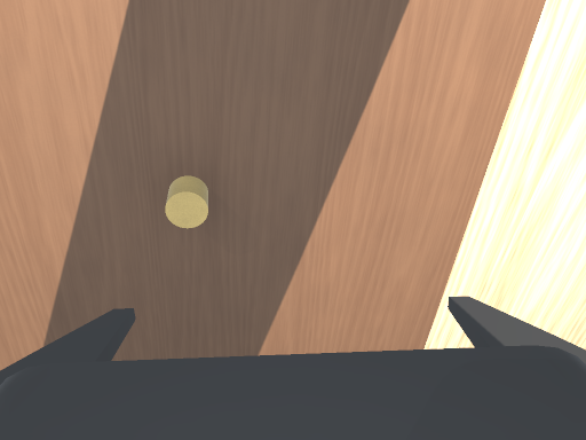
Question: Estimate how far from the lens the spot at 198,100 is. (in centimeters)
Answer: 21.3

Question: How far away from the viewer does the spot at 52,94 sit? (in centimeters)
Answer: 20.0

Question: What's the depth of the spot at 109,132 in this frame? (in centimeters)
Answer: 21.4

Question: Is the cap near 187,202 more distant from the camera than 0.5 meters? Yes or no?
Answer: no

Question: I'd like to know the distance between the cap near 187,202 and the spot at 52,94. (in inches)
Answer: 3.3

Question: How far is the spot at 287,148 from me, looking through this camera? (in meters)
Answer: 0.235

